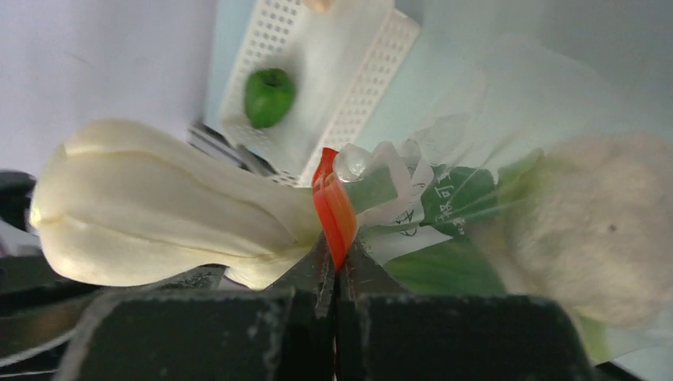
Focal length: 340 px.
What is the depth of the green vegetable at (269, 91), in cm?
51.3
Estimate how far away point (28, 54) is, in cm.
52.3
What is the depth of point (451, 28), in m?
0.382
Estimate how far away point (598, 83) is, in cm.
30.5
